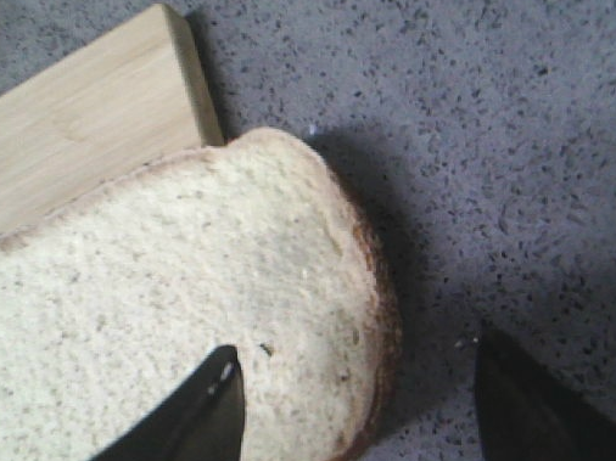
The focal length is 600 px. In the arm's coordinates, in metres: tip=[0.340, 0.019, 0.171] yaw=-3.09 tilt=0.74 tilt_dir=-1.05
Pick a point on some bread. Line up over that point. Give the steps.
Bread: at (239, 245)
Spot straight below the gripper: (451, 386)
Gap right in the image ≈ -0.049 m
Gap up in the image ≈ 0.039 m
Image right, in the arm's axes = (cos(yaw), sin(yaw)) = (cos(-3.09), sin(-3.09)) = (-0.999, -0.052)
Image up, in the arm's axes = (-sin(yaw), cos(yaw)) = (0.052, -0.999)
Move = gap right × image right + gap up × image up = -0.049 × (-0.999, -0.052) + 0.039 × (0.052, -0.999) = (0.051, -0.036) m
New position = tip + move = (0.340, 0.019) + (0.051, -0.036) = (0.391, -0.017) m
Distance to move = √(0.051² + (-0.036)²) = 0.062 m
Lined up before the move (within 0.02 m)? 0.062 ≥ 0.02, so no
